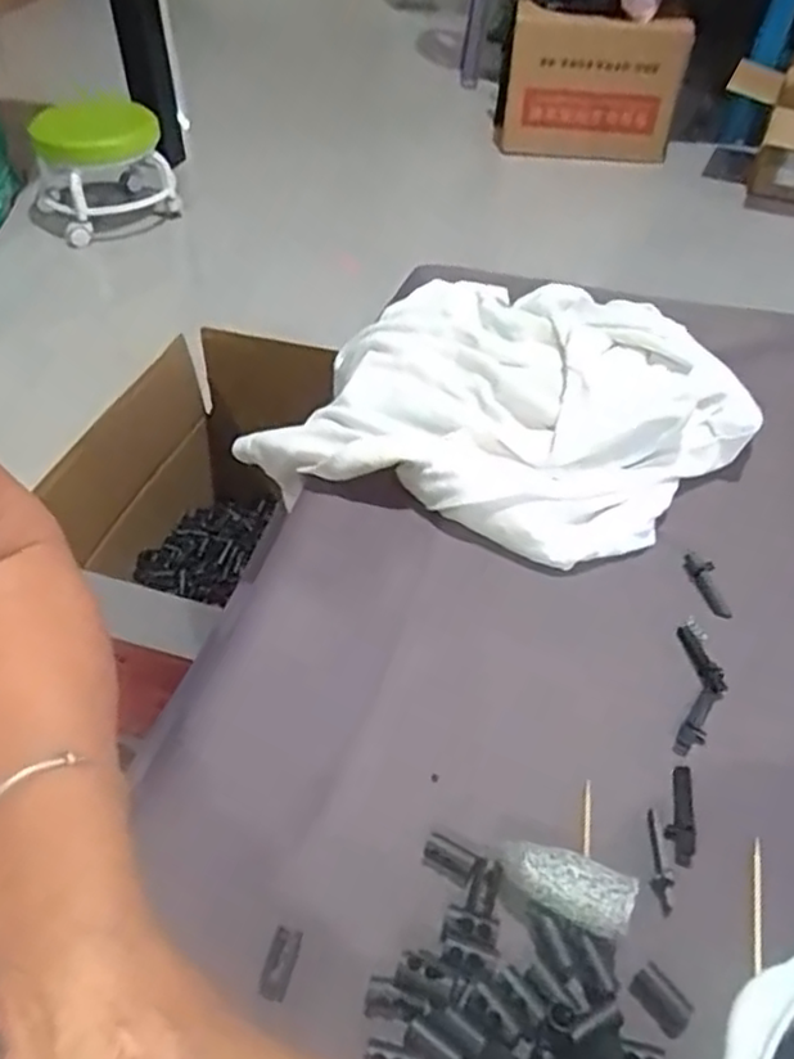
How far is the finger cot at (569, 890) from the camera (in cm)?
27.3
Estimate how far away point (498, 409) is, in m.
0.41
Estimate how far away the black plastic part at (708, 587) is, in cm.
37.8
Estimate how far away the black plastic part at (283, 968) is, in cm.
26.1
